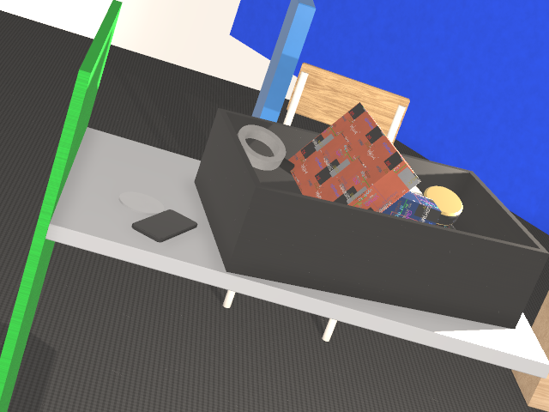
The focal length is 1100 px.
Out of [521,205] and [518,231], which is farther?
[521,205]

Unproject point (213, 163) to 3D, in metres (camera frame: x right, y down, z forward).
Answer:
(-0.123, -0.085, 2.205)

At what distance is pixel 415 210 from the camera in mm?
2088

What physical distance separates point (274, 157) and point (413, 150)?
15.024 feet

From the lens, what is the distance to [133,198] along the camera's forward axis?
2.120 meters

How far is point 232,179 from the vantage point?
2054 mm

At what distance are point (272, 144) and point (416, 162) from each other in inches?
13.73

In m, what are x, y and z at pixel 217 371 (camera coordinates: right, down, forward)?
(-0.183, 0.531, 3.545)

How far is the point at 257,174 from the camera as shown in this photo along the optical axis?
2327mm

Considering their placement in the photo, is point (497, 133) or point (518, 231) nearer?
point (518, 231)

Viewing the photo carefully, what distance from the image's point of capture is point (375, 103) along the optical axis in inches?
160.49

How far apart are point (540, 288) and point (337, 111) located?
1.688 meters

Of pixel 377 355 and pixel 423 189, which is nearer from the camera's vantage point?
pixel 423 189

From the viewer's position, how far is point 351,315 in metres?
1.997

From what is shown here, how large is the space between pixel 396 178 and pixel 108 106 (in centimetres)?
375.9

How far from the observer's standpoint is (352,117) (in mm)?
2227

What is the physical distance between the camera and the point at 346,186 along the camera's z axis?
80.91 inches
